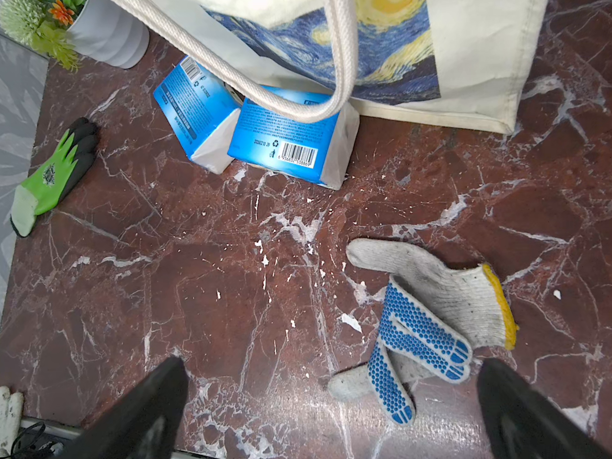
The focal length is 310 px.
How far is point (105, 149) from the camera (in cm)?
57.0
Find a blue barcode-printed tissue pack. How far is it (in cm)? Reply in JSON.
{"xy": [295, 138], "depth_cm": 33.6}
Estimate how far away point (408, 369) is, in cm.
31.3
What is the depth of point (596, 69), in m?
0.307
